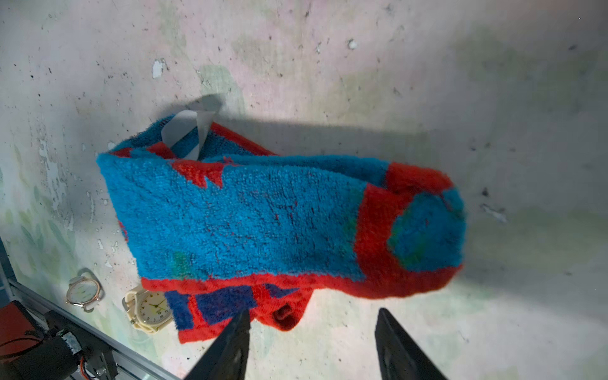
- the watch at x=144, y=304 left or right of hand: left
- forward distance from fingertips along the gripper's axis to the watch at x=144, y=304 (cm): 7.4
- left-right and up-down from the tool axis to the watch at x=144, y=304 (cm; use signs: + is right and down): [-15.5, 8.6]
